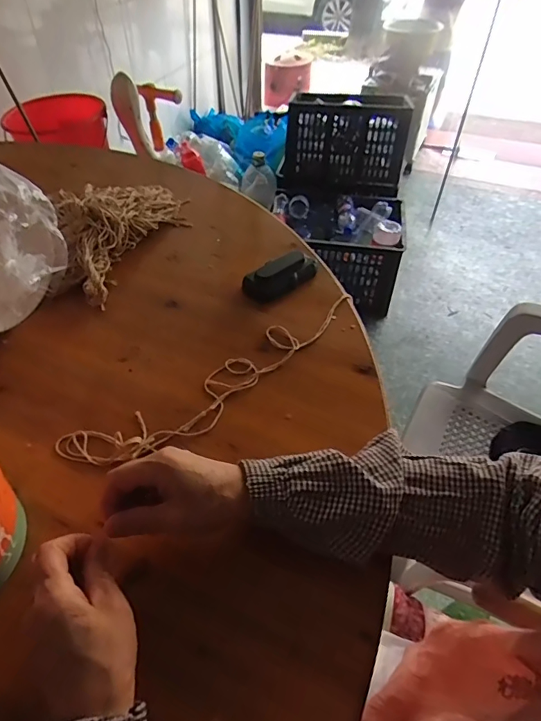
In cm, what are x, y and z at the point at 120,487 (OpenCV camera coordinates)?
(-11.2, 9.5, 33.5)

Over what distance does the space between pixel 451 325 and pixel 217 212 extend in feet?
4.018

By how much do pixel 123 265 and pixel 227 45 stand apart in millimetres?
2159

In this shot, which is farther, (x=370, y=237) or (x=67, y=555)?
(x=370, y=237)

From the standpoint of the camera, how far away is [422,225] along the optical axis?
216.4 cm

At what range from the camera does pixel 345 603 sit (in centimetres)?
35.5

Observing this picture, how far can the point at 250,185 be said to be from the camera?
1.776 meters

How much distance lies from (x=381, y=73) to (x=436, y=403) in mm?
1999

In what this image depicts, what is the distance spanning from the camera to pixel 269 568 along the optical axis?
36.4cm

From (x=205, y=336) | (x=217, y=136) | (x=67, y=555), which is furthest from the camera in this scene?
(x=217, y=136)

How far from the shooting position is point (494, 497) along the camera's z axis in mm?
352

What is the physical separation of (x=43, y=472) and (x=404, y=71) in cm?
247.5

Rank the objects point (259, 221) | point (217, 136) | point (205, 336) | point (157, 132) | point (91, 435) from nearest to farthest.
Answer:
1. point (91, 435)
2. point (205, 336)
3. point (259, 221)
4. point (157, 132)
5. point (217, 136)

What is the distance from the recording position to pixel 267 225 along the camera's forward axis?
0.715m

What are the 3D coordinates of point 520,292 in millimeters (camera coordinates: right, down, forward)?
(973, -262, 1856)

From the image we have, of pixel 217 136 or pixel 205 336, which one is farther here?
pixel 217 136

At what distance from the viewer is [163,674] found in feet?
1.034

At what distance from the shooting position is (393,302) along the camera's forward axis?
1821mm

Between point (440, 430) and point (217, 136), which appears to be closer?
point (440, 430)

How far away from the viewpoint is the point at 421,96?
226.1 cm

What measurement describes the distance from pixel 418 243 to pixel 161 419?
184.2 cm

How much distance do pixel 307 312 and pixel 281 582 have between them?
337mm

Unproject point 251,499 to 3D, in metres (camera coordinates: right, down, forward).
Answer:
(-0.014, 0.105, 0.344)
